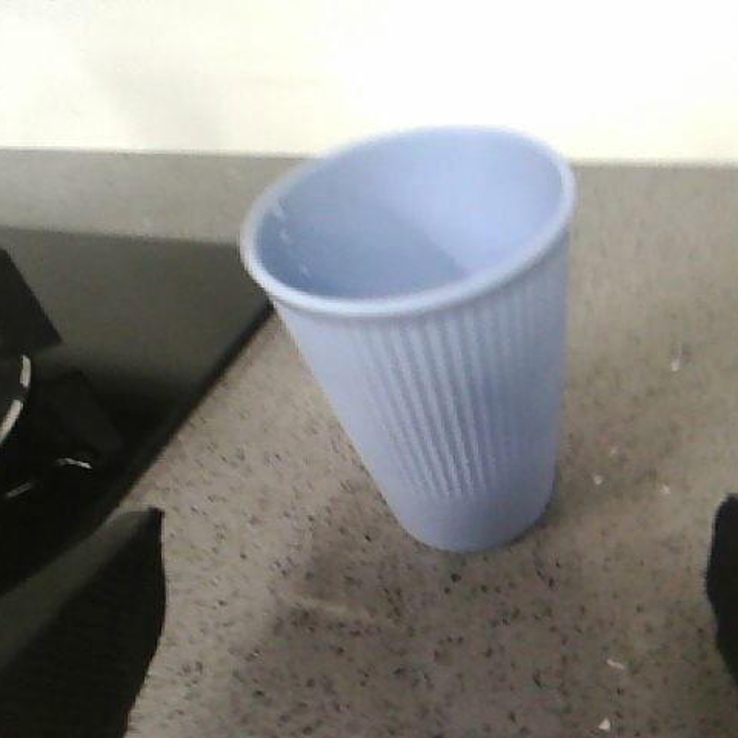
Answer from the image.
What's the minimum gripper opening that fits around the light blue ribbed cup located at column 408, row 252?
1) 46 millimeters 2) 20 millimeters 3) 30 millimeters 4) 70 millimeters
4)
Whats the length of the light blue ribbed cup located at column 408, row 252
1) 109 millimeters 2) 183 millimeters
1)
